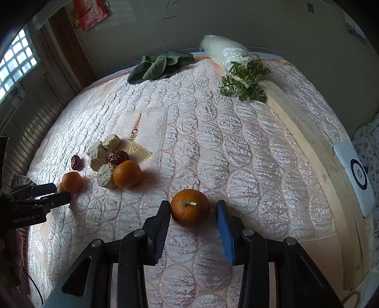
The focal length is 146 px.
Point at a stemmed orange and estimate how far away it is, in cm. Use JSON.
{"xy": [190, 207], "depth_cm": 10.6}
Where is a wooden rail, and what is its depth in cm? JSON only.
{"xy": [315, 154], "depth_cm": 10.9}
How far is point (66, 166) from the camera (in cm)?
20.2
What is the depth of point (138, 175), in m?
0.141
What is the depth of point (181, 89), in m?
0.238
